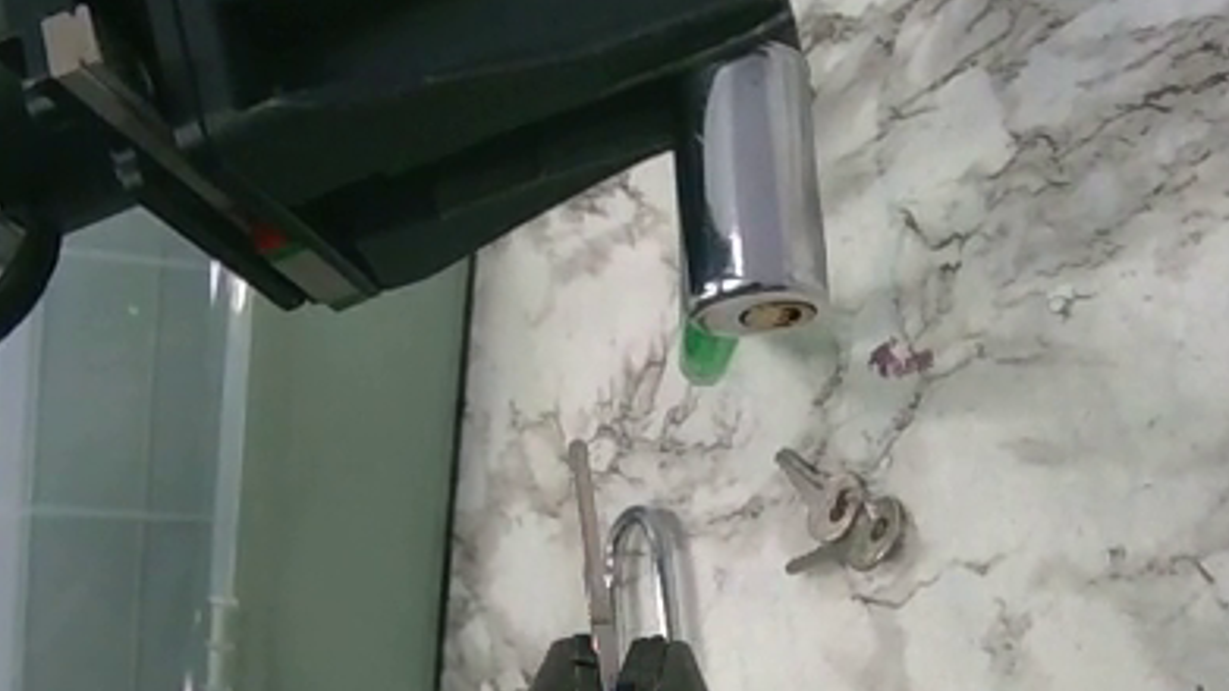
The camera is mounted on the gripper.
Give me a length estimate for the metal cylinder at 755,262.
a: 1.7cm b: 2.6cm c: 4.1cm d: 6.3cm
c

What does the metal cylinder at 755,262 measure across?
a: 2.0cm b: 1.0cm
a

